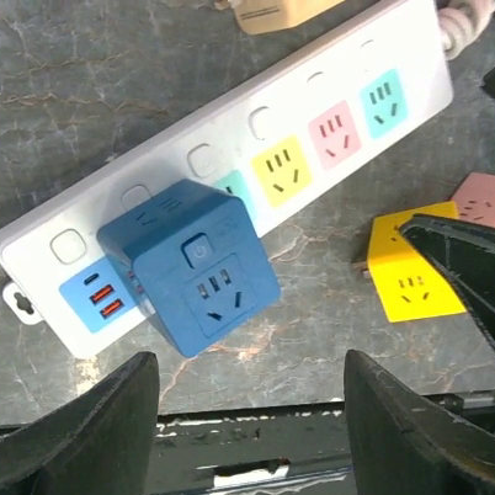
Query: In a horizontally flipped copy of this photo, which side would the blue cube plug at (180, 240) be on compared with the yellow plug at (415, 294), right or left?
1: left 2: right
Result: 2
Query: Which way would you flick the yellow plug at (415, 294), right or left from the camera's view, to shrink its gap to the blue cube plug at (180, 240)?
1: right 2: left
Result: 2
Query: In a depth map where nearer surfaces are rendered brighter, which of the yellow plug at (415, 294) or the blue cube plug at (180, 240) would appear darker?
1: the yellow plug 2: the blue cube plug
Result: 1
Query: If an editor dragged the two together until they overlapped, respecting occlusion by depth, which of the blue cube plug at (180, 240) or the yellow plug at (415, 294) would stay fully visible?
1: the blue cube plug 2: the yellow plug
Result: 1
